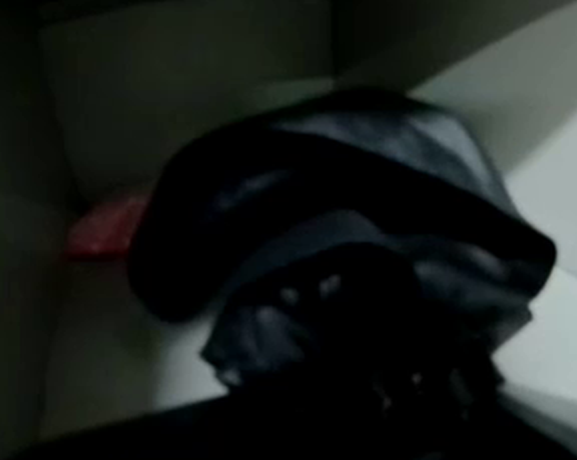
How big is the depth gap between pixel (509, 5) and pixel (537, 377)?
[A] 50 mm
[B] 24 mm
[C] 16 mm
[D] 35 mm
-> D
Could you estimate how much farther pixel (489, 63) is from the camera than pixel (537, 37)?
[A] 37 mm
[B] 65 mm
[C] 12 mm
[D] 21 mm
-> A
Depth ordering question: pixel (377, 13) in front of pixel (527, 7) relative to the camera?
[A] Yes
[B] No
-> B
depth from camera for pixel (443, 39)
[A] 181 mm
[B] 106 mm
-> A
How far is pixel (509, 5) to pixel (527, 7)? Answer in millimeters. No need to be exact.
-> 13 mm
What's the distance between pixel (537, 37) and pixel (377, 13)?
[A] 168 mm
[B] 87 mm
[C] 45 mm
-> A
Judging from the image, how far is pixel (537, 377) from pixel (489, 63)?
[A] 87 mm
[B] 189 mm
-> B
